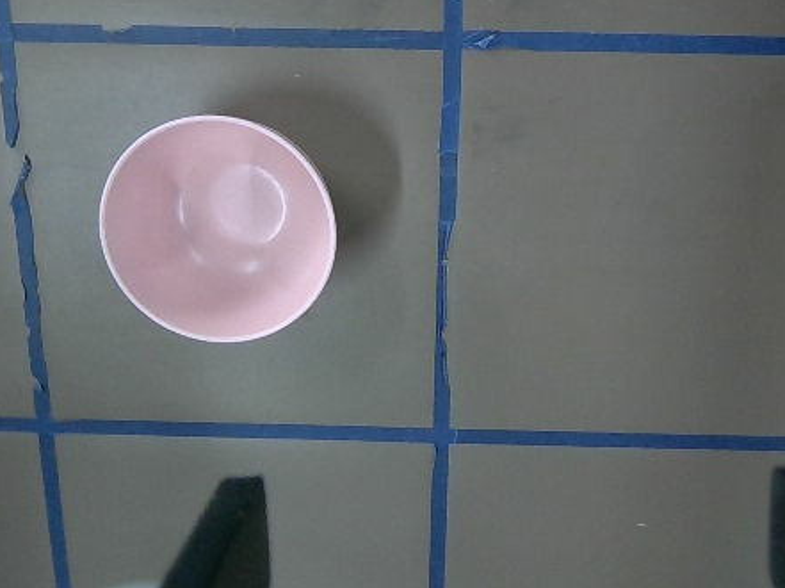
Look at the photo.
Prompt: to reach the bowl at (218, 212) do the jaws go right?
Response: No.

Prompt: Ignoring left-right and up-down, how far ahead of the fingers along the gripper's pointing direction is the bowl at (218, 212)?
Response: Around 304 millimetres.

